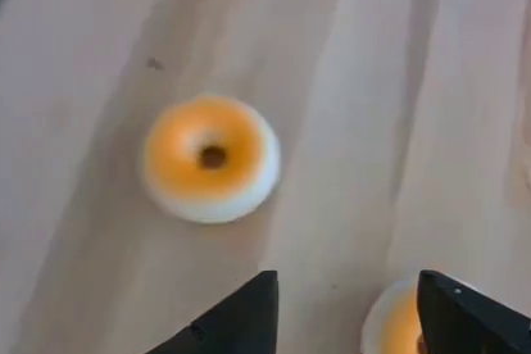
What width must the gripper clear to close on the orange donut at <212, 145>? Round it.
~2in.
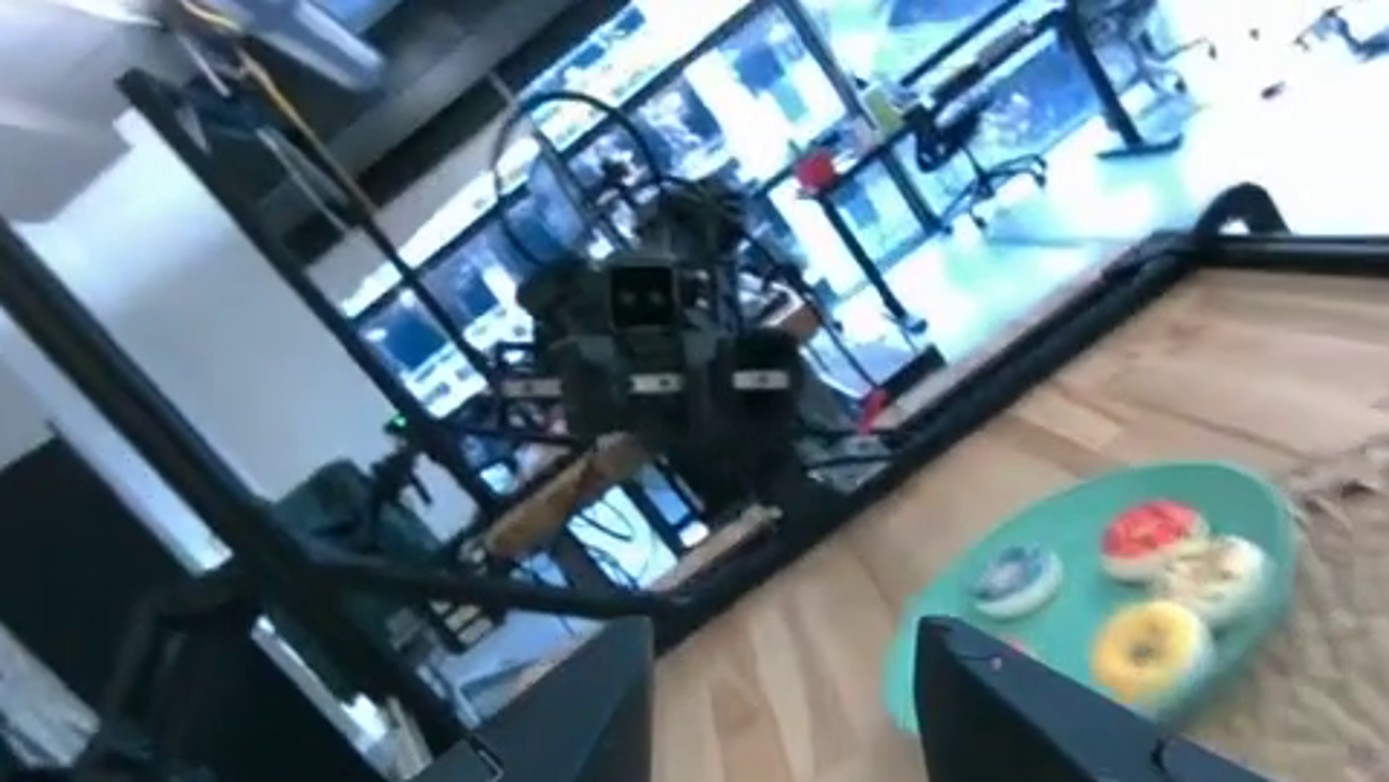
What width must the gripper clear to close on the tiny donut at <1153, 653>? Round it.
~2in.
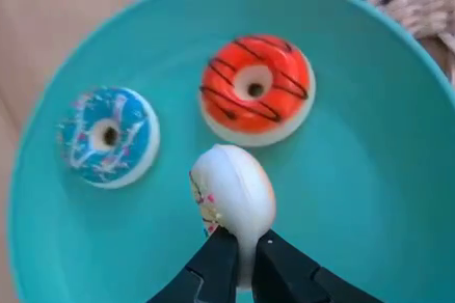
What width must the gripper clear to close on the blue donut at <110, 131>? Round it.
~2in.
